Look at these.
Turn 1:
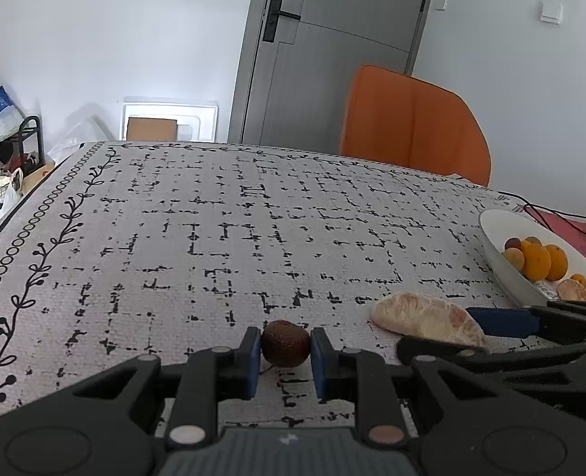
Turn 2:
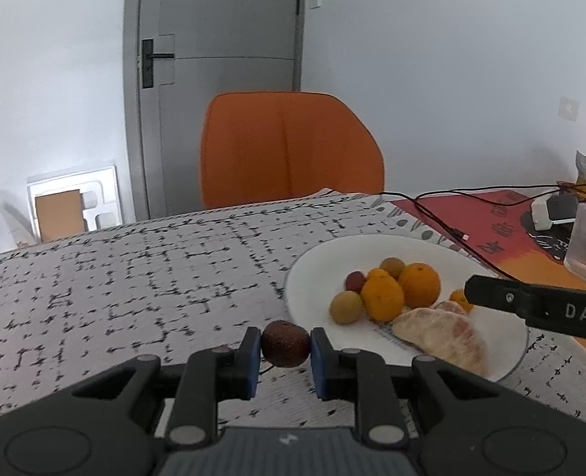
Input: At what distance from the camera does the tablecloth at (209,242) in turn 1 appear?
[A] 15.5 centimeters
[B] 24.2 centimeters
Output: B
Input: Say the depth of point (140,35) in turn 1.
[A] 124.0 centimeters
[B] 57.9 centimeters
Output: A
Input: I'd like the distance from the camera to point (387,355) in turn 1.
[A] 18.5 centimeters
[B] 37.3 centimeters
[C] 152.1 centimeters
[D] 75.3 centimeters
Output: A
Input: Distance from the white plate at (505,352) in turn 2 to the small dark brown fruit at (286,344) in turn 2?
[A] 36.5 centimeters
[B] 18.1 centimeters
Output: B
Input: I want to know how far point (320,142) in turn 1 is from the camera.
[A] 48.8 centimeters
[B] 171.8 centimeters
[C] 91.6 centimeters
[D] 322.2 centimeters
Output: B
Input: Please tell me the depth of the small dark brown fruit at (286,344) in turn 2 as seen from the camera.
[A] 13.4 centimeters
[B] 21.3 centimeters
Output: A
